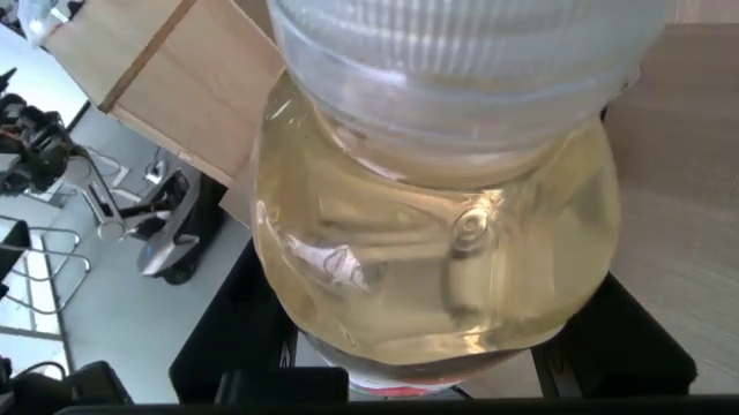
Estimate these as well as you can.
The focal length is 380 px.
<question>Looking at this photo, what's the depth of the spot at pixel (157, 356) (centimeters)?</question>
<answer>roughly 169.8 cm</answer>
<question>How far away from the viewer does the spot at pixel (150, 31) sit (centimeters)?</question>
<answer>roughly 64.4 cm</answer>
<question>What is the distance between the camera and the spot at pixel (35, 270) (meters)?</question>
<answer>roughly 2.635 m</answer>
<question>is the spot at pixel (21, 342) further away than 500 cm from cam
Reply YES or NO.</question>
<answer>NO</answer>
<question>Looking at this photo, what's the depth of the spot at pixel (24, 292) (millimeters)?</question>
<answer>roughly 2450 mm</answer>
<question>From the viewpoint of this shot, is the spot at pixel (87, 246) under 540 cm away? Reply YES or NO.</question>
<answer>YES</answer>
